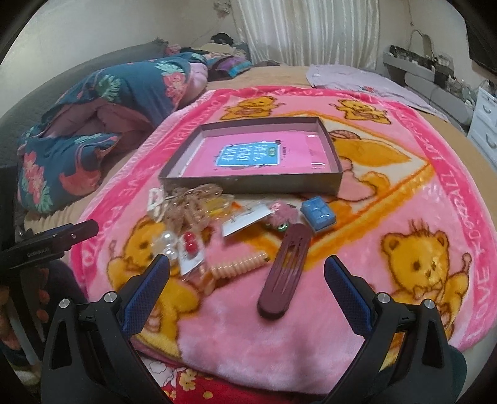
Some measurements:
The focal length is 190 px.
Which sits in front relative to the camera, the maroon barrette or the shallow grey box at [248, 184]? maroon barrette
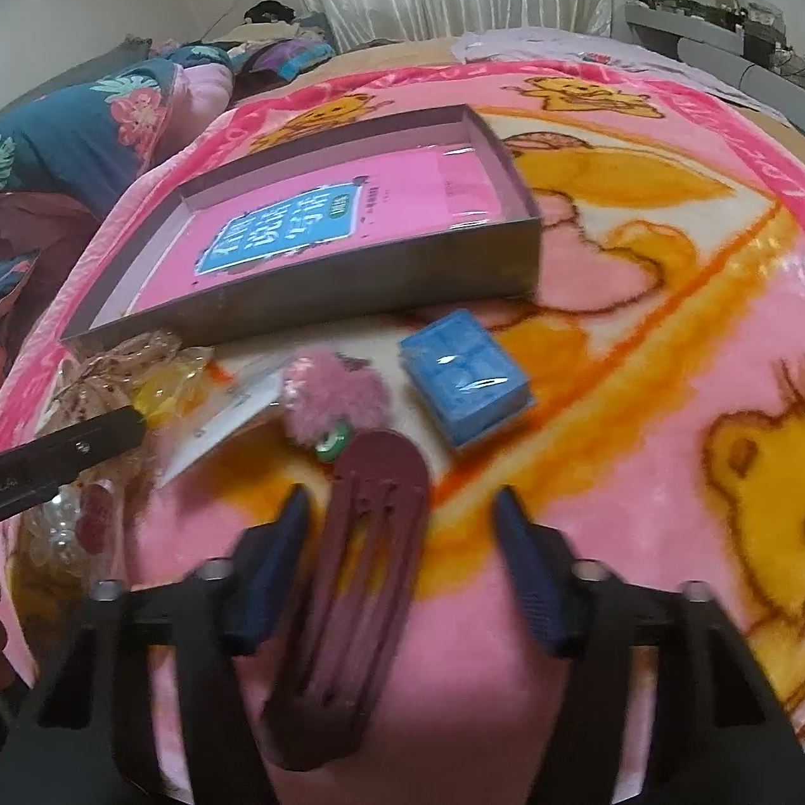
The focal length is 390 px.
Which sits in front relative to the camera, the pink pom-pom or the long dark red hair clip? long dark red hair clip
